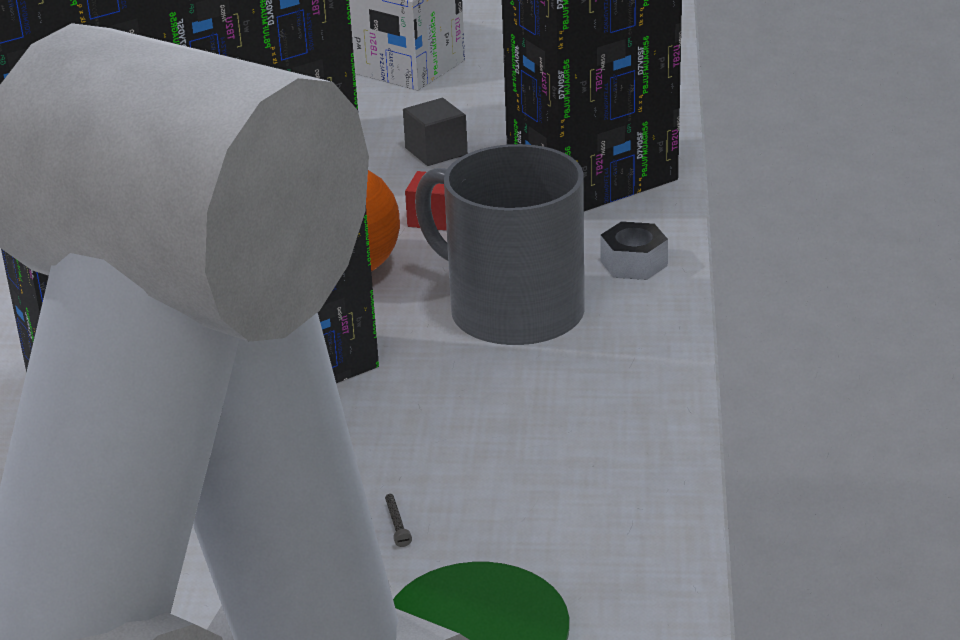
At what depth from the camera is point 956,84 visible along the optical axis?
136.06 inches

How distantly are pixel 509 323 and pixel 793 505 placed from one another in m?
1.369

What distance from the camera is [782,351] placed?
2727mm

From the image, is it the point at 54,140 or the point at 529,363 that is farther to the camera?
the point at 529,363

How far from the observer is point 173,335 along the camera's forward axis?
1.687 ft

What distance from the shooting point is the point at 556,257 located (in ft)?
3.663

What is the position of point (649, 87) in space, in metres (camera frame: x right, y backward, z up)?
(0.115, -1.258, 0.158)

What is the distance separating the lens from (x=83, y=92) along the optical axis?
1.666 ft

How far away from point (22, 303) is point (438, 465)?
24.5 cm

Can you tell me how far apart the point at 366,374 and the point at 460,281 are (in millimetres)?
82

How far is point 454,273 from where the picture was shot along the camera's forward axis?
114.2 cm

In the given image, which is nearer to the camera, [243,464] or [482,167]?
[243,464]

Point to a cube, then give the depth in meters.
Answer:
[435,131], 1.332 meters

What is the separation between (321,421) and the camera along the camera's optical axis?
1.900ft

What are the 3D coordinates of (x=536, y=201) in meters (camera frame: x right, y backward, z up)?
(0.036, -1.177, 0.075)

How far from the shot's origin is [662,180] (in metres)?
1.304

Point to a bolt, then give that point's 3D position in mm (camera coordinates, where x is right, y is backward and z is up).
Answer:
(401, 532), at (-41, -977, -112)

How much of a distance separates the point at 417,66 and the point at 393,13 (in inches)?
1.77

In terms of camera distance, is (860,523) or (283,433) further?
(860,523)
